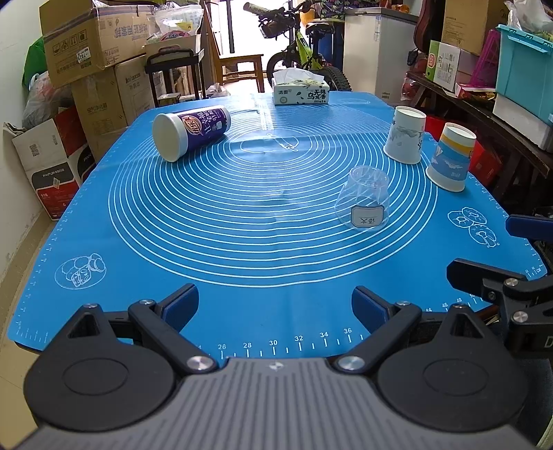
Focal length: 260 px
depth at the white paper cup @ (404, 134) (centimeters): 34.8
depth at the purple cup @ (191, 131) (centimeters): 36.7
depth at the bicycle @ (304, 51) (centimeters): 120.8
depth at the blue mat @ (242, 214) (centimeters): 29.2
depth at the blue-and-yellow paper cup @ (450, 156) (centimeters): 29.5
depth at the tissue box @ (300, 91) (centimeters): 55.6
